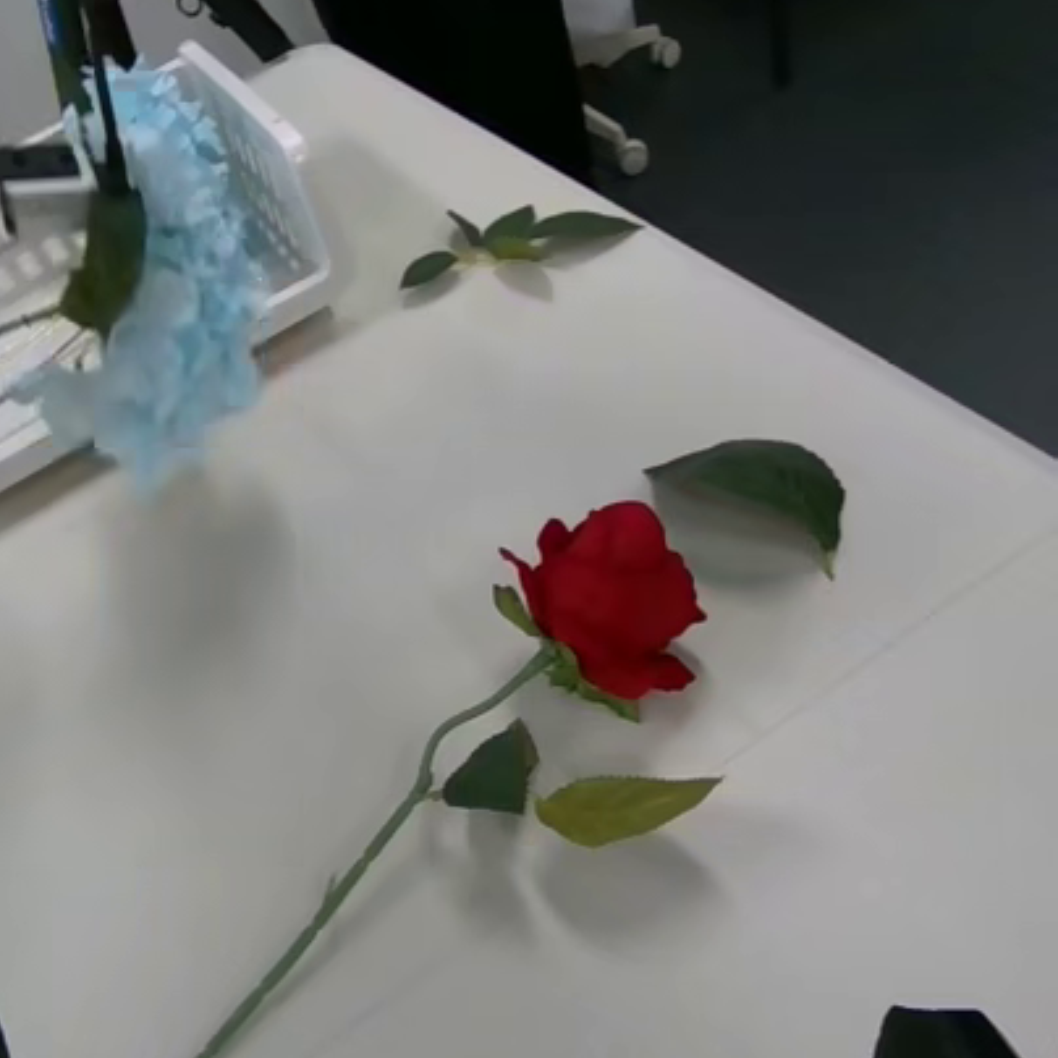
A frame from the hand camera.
Going straight from the long green flower stem at pixel 336,894 to the broad green leaf at pixel 593,807 covers 125 mm.
The true width of the broad green leaf at pixel 593,807 is 21 mm.
The true length of the broad green leaf at pixel 593,807, not its pixel size, is 56 mm.
